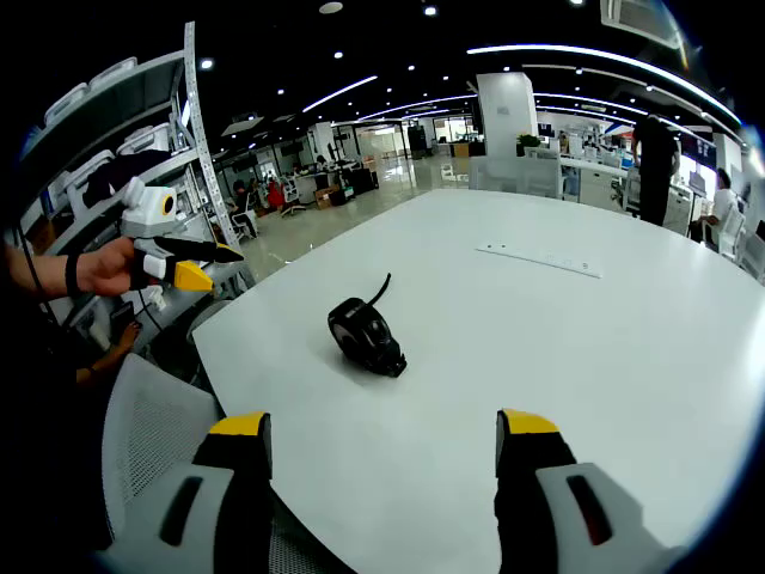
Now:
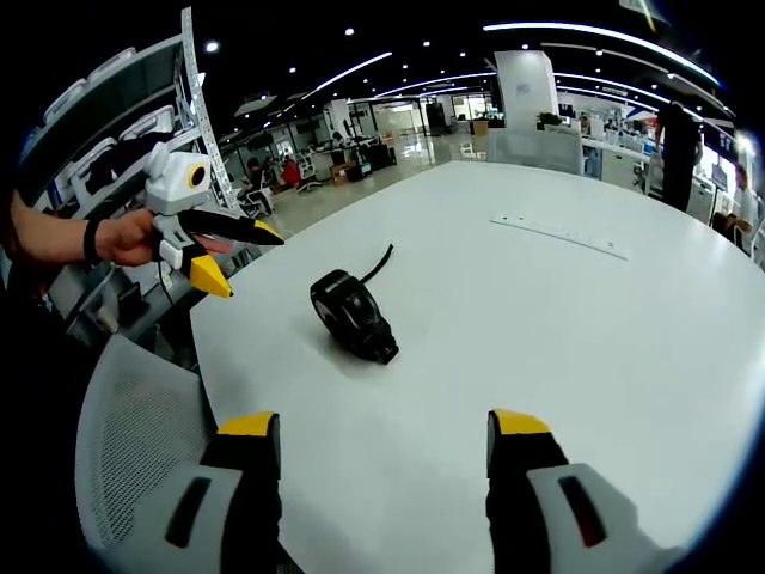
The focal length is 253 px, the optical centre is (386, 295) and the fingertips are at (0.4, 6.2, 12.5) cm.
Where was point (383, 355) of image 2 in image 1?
[394, 369]
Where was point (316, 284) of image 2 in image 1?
[334, 310]
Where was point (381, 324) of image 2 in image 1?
[392, 343]
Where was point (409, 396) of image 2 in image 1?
[419, 403]
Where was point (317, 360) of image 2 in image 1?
[332, 376]
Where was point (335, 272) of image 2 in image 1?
[350, 299]
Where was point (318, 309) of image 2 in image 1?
[335, 331]
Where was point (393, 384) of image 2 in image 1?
[405, 395]
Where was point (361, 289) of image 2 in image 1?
[376, 314]
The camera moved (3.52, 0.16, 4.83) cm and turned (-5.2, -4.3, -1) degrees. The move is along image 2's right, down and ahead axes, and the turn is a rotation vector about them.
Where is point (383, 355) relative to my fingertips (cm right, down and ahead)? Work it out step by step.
Same point in image 1: (394, 369)
Lens distortion: small
Without the rotation = (394, 369) rotated by (5.2, 4.3, 1) degrees = (412, 345)
Disparity in x = 412 - 383 = 29 px
Pixels from centre = 412 - 386 = 26 px
Depth = (focal length · move right - pixels from centre · move ahead) / disparity = (253 · 3.52 - 26 · 4.83) / 29 = (890.56 - 125.58) / 29 = 764.98 / 29 = 26.4 cm
Right of the camera ≈ -0.4 cm
Down from the camera ≈ 6.4 cm
From the fingertips = (right, down, depth) - fingertips = (-0.4, 6.4, 26.4) - (0.4, 6.2, 12.5) = (-0.8, 0.2, 13.9) cm
Would the fingertips close on that exact spot? no
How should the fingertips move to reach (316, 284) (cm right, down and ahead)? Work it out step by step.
Same point in image 1: (334, 310)
Lens distortion: small
Without the rotation = (334, 310) rotated by (5.2, 4.3, 1) degrees = (354, 286)
Disparity in x = 354 - 316 = 38 px
Pixels from centre = 354 - 386 = -32 px
Depth = (focal length · move right - pixels from centre · move ahead) / disparity = (253 · 3.52 - (-32) · 4.83) / 38 = (890.56 - (-154.56)) / 38 = 1045.12 / 38 = 27.5 cm
Right of the camera ≈ -7.9 cm
Down from the camera ≈ -1.3 cm
From the fingertips = (right, down, depth) - fingertips = (-7.9, -1.3, 27.5) - (0.4, 6.2, 12.5) = (-8.3, -7.5, 15.0) cm
Would the fingertips close on that exact spot? no
